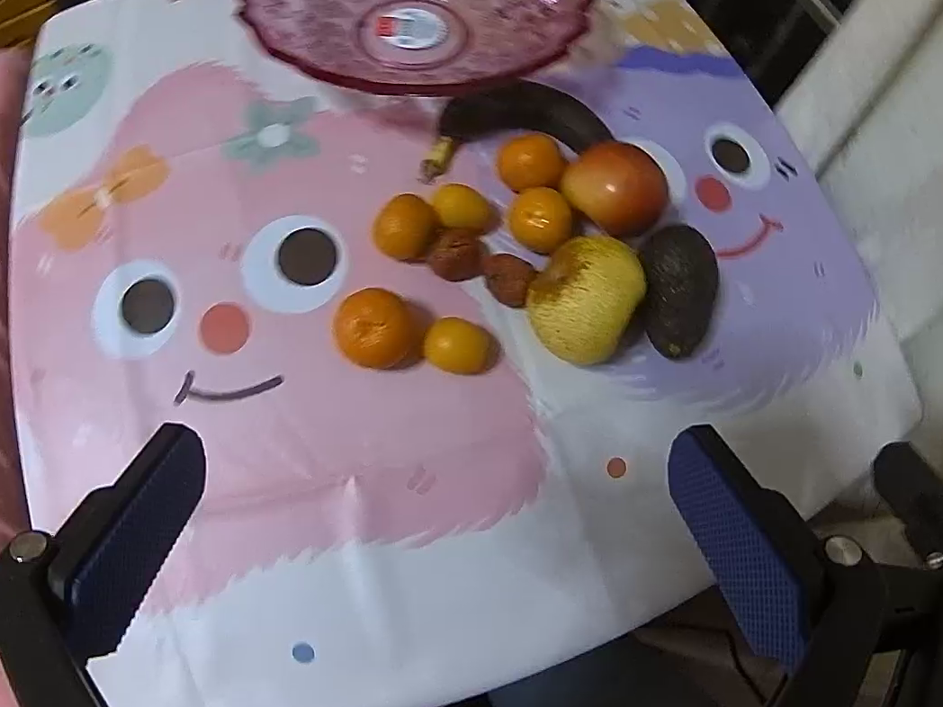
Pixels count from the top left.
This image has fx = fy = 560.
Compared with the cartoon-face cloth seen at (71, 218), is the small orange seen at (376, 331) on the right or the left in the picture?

right

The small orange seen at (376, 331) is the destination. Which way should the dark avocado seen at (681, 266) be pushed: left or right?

left

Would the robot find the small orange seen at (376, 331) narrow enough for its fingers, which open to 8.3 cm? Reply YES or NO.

YES

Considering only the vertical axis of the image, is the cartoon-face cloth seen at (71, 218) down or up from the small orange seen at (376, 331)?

up

